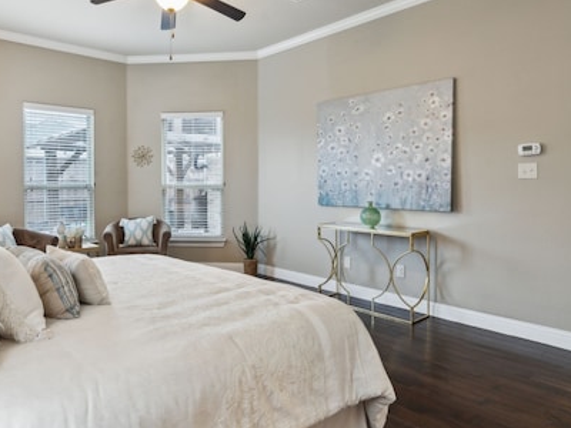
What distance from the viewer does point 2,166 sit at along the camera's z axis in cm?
438

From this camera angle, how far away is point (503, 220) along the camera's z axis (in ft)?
12.4

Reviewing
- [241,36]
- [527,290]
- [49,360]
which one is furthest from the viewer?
[241,36]

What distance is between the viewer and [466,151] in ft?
12.9

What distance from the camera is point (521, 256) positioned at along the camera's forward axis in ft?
12.2

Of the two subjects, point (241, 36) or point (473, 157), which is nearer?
point (473, 157)

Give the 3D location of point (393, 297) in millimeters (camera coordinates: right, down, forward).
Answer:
(1029, 812, 4493)

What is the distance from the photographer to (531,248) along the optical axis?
3672 mm

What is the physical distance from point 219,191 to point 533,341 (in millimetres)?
3619

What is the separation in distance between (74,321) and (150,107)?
437 centimetres

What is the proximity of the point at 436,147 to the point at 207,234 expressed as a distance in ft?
9.86

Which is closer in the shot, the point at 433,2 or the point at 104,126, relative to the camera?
the point at 433,2

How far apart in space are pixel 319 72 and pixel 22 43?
346 centimetres

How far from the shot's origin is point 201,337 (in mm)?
1552

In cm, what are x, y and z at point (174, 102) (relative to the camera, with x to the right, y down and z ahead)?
(-150, -151, 548)

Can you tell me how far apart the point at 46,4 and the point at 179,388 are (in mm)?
3950

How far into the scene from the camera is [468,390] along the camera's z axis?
2833 mm

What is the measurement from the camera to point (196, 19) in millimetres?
4216

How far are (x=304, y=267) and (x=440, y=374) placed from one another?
2.39 metres

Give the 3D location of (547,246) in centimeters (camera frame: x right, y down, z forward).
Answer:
(195, 23, 360)

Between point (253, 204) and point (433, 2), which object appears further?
point (253, 204)

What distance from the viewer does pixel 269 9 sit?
412cm

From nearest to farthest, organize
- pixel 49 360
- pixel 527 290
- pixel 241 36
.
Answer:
pixel 49 360, pixel 527 290, pixel 241 36
